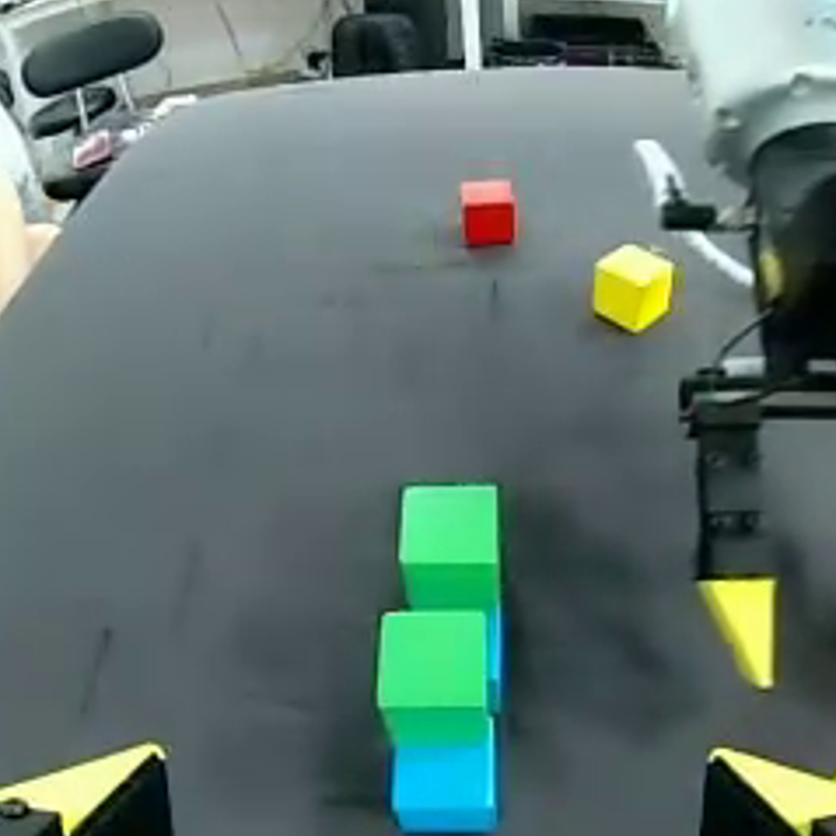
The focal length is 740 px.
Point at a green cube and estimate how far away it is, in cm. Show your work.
Location: (449, 526)
Edge pixels: (400, 547), (498, 547)
Span in the image = 498 - 400 = 98 px
Actual span ≈ 3.0 cm
Depth = focal length × actual span / span in the image = 740 × 3.0 / 98 = 22.7 cm
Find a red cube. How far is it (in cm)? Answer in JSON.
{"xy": [487, 197], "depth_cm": 41.6}
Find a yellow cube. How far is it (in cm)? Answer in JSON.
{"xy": [634, 281], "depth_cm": 35.0}
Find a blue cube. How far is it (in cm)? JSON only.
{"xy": [442, 781], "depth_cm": 20.6}
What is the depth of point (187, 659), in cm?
27.4
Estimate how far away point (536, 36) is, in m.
2.268
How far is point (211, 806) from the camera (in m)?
0.236
